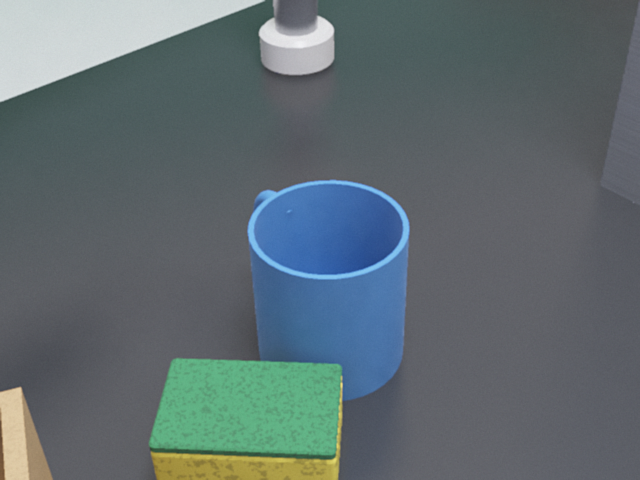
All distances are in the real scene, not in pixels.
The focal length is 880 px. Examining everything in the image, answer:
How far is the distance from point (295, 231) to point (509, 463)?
181 millimetres

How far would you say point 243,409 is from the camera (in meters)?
0.454

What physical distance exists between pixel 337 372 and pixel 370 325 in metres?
0.031

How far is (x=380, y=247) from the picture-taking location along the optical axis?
52.5cm

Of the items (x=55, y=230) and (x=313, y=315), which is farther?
(x=55, y=230)

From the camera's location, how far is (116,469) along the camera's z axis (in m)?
0.471

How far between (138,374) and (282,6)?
39.9 cm

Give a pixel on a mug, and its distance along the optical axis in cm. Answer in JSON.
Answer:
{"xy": [331, 305], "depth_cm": 45.8}

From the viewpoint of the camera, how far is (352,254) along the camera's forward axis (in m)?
0.543

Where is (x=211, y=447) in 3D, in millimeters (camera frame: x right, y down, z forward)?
(-54, 103, 436)

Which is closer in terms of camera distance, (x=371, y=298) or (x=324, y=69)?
(x=371, y=298)

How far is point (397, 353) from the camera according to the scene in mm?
514

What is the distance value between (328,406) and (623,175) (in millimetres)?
321

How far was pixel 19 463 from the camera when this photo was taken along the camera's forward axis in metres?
0.384

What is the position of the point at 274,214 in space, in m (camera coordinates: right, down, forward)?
(-0.026, -0.015, 0.509)

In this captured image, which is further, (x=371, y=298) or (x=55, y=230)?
(x=55, y=230)

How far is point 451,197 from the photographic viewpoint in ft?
2.163

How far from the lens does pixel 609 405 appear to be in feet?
1.634
